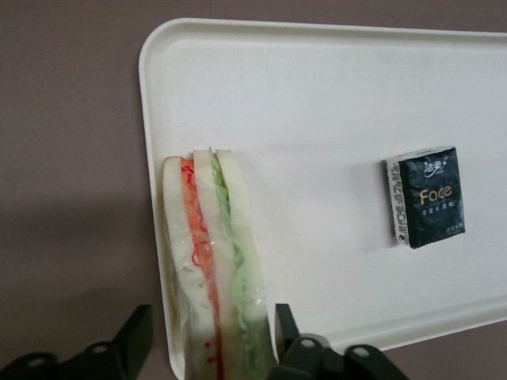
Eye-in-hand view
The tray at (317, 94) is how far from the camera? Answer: 0.242 m
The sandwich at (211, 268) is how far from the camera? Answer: 0.145 m
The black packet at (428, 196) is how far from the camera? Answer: 0.245 m
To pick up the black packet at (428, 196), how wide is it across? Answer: 0.055 m
